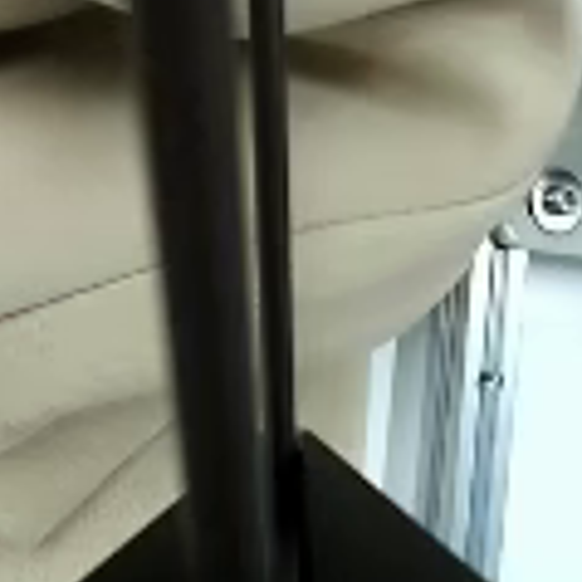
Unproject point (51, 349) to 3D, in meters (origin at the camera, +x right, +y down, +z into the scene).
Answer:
(-0.047, 0.012, 0.231)

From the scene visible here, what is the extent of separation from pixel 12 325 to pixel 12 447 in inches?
1.47

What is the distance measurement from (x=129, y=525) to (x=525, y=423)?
13.3 centimetres

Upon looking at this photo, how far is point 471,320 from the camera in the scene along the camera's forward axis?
0.350 m

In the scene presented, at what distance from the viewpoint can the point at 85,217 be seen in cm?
22.4

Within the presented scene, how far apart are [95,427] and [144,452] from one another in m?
0.029

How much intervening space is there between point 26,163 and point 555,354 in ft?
0.666

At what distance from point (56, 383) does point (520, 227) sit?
16.8cm

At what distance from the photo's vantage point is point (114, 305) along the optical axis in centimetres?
23.2

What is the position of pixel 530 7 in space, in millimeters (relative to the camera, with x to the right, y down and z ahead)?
(48, -57, 240)

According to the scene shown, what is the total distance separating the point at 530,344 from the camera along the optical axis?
1.193ft

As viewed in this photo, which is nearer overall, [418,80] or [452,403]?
[418,80]

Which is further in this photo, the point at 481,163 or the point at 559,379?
the point at 559,379

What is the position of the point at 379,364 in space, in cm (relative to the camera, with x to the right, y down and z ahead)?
(2.5, 2.1, 33.9)

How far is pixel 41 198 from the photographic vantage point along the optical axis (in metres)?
0.220

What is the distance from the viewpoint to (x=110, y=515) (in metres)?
0.294

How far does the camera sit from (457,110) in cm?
24.0

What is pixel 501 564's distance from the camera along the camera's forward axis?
0.360 m

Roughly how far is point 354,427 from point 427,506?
0.035 m

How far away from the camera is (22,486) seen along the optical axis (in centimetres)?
26.2

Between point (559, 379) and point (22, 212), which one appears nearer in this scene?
point (22, 212)
